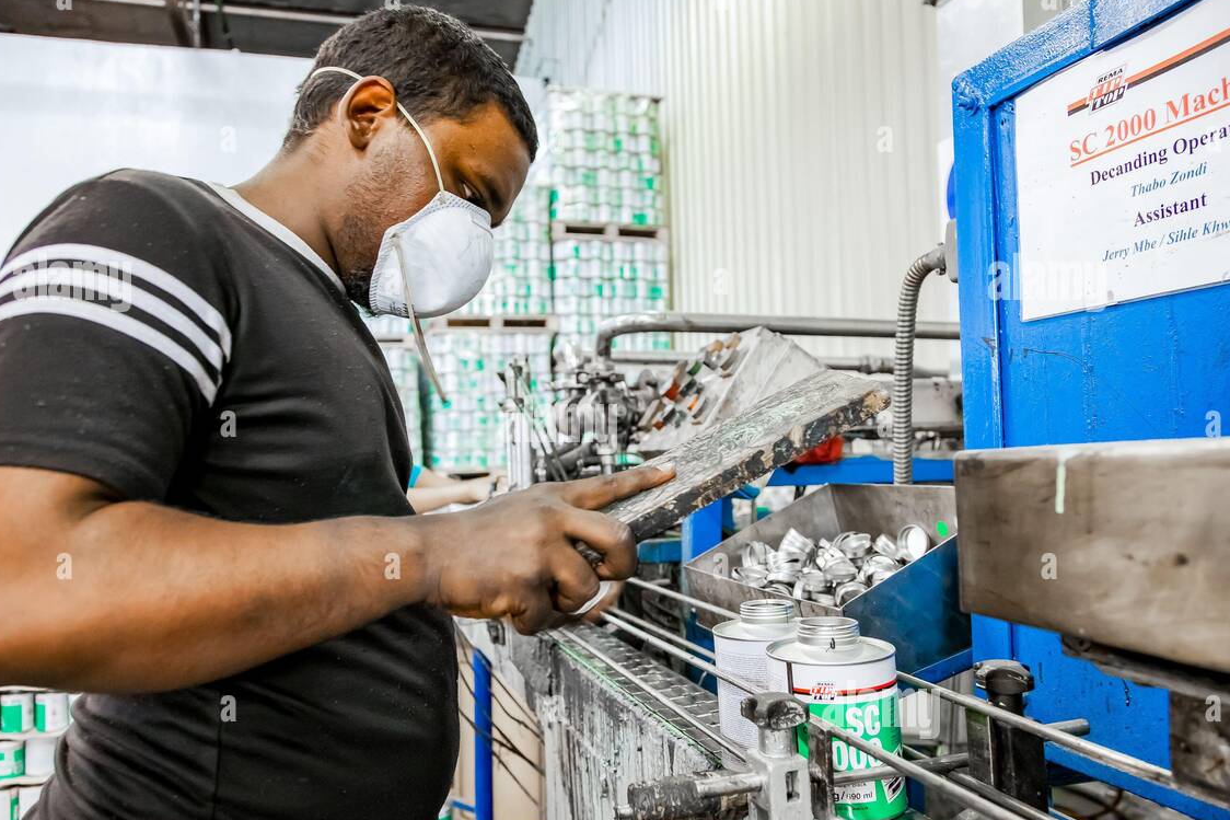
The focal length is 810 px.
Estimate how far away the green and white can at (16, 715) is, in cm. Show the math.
Edges: (16, 692), (16, 733)
True size ≈ 18.5 cm
Size in the image = 733 - 692 = 41 px
Depth = focal length × true size / size in the image = 810 × 18.5 / 41 = 365.5 cm
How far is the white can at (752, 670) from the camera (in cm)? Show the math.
Edges: (777, 598), (729, 740)
True size ≈ 20.4 cm
Size in the image = √((777 - 729)² + (740 - 598)²) = 150 px
Depth = focal length × true size / size in the image = 810 × 20.4 / 150 = 110.2 cm
